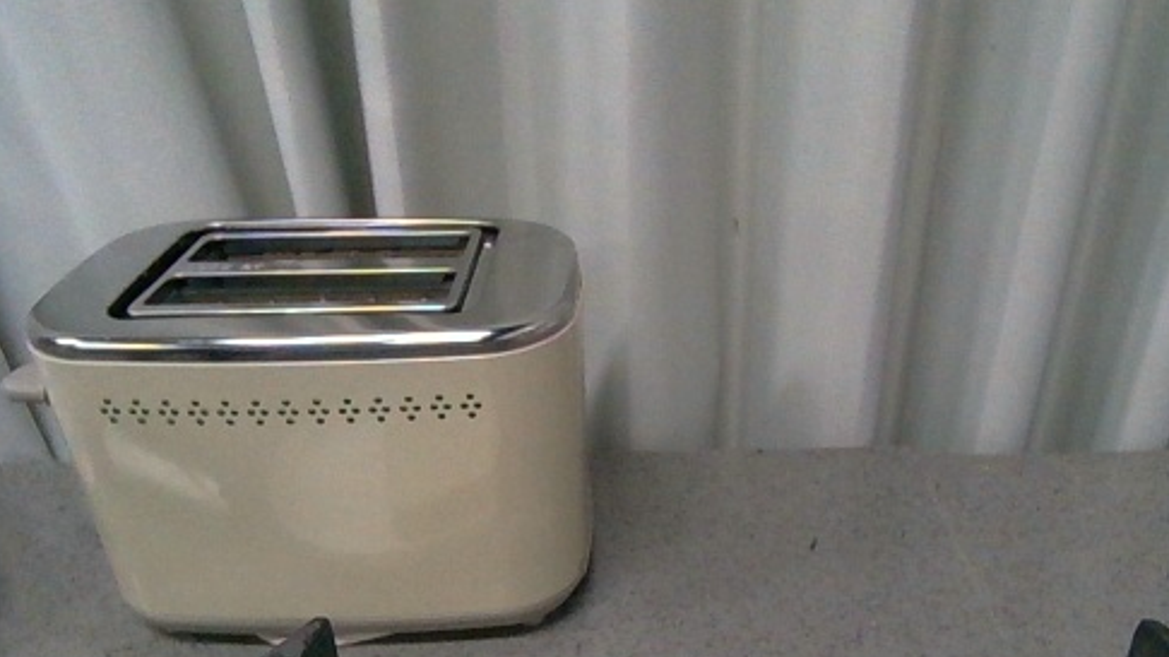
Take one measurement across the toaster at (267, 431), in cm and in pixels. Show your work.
Actual size ≈ 23.9 cm
Opposite edges: (67, 437), (584, 423)
Size in the image = sqrt((584 - 67)^2 + (437 - 423)^2) = 517 px
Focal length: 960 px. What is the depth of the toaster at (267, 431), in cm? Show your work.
Distance = focal length * actual size / size in the image = 960 * 23.9 / 517 = 44.4 cm
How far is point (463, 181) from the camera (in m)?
0.631
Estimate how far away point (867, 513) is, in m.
0.608
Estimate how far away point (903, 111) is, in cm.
55.0
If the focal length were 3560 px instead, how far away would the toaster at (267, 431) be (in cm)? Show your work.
Distance = focal length * actual size / size in the image = 3560 * 23.9 / 517 = 164.6 cm
